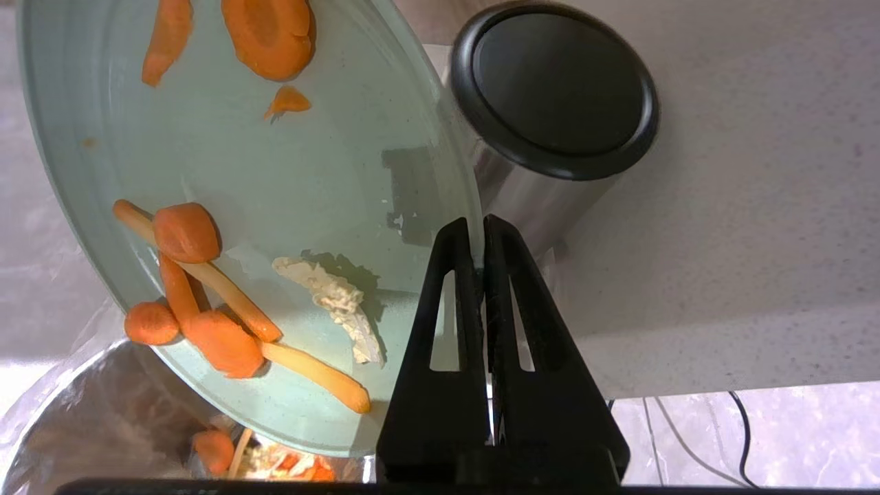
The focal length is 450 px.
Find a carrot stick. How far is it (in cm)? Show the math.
Pixel: (282, 355)
Opposite edges: (266, 342), (370, 404)
Span in pixels = sqrt((370 - 266)**2 + (404 - 342)**2) = 121 px
Physical span ~ 5.4 cm
Distance = focal length * physical span / span in pixels = 450 * 5.4 / 121 = 20.1 cm
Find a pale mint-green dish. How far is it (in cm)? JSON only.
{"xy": [340, 179], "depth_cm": 16.0}
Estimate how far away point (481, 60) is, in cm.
38.3
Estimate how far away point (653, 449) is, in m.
0.59
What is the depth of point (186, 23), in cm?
15.3
